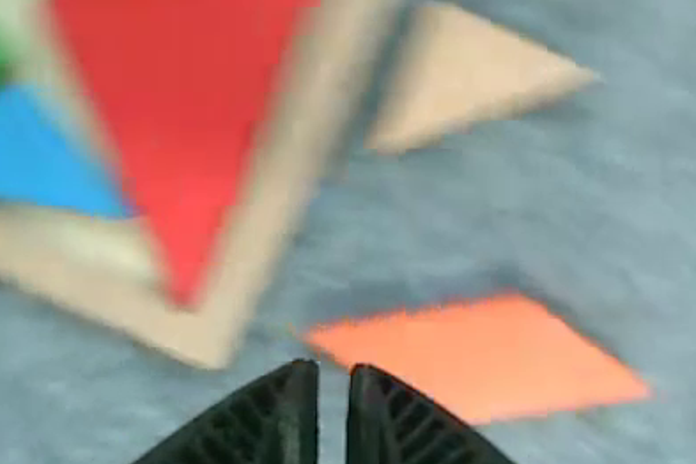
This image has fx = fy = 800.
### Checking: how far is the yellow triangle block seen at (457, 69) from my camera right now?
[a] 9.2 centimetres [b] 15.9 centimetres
[b] 15.9 centimetres

